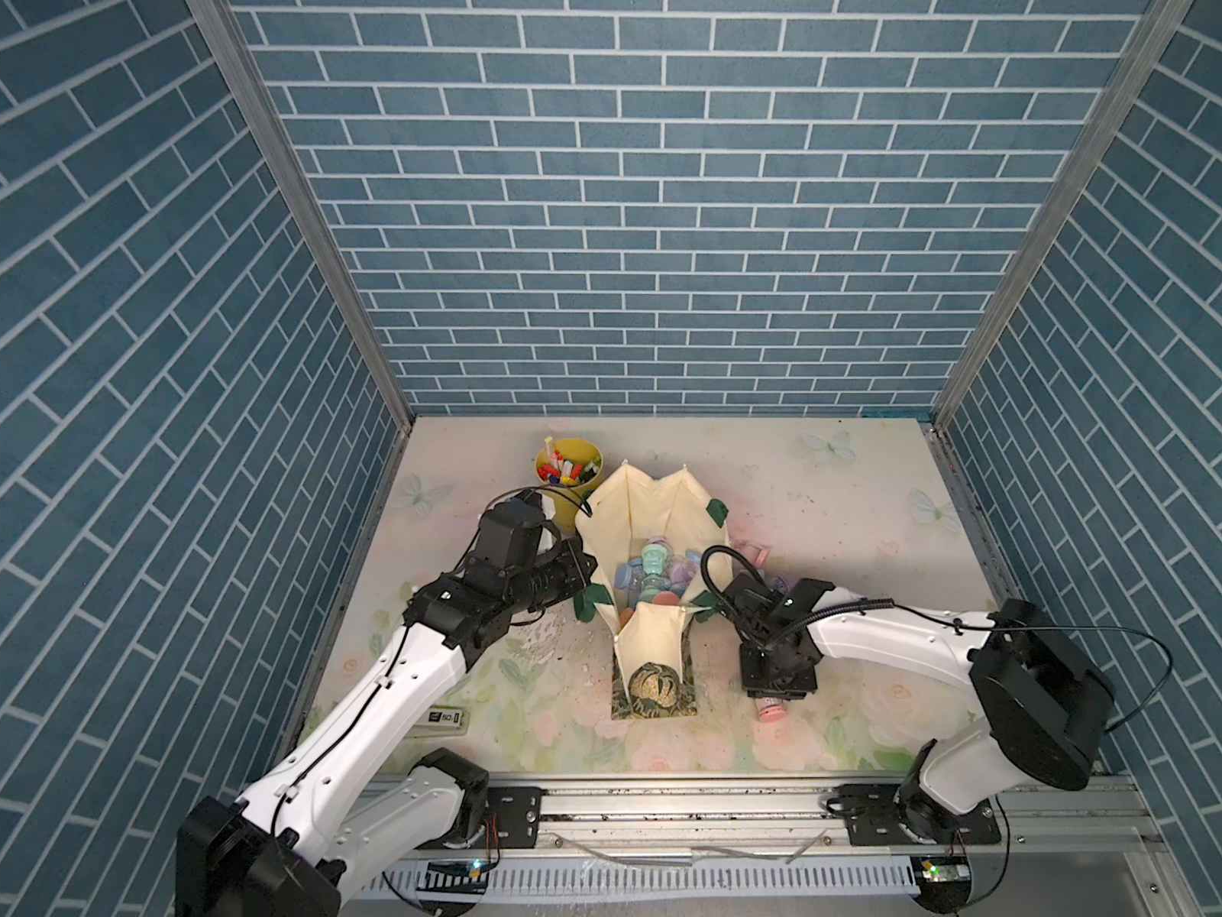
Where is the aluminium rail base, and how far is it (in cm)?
(979, 847), 73.2 cm
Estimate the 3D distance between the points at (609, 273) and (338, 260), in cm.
46.5
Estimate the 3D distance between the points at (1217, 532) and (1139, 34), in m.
0.646
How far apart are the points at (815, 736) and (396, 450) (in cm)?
99.5
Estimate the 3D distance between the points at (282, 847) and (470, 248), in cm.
86.7
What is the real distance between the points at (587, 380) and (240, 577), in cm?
69.0
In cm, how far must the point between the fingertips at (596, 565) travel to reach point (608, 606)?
6.8
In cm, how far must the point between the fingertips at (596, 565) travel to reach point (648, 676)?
18.9
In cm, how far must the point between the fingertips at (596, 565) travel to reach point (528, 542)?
20.0
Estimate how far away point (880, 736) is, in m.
0.826
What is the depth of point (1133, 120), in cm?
78.4
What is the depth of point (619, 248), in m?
0.970
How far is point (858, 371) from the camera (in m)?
1.181
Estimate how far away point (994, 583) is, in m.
1.006
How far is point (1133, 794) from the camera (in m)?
0.784
